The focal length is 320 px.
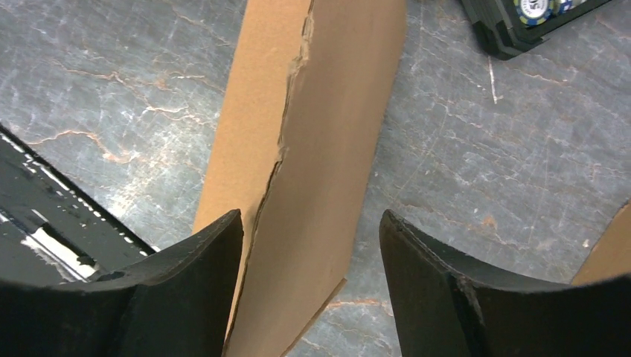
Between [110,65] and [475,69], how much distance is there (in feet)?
1.265

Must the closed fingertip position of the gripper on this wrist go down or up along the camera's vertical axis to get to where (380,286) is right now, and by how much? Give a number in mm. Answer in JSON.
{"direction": "down", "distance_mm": 103}

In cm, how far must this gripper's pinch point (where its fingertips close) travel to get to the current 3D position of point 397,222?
4.3

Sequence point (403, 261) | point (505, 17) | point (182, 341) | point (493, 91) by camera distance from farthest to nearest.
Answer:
point (493, 91) → point (505, 17) → point (403, 261) → point (182, 341)

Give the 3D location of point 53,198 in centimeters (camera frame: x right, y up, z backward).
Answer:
(-26.4, -2.0, -32.4)

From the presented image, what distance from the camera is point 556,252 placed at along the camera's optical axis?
373mm

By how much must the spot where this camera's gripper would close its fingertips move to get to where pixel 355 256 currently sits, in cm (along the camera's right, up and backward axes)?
(4.7, -6.8, -20.4)

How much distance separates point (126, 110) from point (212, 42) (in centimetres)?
11.2

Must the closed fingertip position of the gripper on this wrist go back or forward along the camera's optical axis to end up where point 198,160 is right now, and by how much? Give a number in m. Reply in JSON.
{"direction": "forward", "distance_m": 0.185}

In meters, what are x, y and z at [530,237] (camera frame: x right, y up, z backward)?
(0.251, -0.067, -0.370)

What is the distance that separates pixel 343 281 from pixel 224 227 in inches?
10.15

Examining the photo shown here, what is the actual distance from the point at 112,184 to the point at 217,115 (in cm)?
12.9

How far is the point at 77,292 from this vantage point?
4.6 cm

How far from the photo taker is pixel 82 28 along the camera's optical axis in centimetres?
31.8

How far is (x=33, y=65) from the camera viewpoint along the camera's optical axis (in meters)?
0.316

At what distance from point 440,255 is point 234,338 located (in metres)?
0.095

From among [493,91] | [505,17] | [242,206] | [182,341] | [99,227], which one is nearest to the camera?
[182,341]

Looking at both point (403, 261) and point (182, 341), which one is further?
point (403, 261)

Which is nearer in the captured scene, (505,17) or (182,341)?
(182,341)

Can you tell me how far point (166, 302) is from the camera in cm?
7.2

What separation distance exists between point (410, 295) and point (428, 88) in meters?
0.298

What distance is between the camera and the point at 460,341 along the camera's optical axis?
68 mm

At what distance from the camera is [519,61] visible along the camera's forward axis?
0.356 metres

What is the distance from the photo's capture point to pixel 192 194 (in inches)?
13.21

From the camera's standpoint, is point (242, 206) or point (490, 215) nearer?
point (242, 206)

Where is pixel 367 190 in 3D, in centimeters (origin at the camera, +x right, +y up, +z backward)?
(5.9, -1.1, -35.0)

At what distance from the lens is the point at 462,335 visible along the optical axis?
0.067 metres
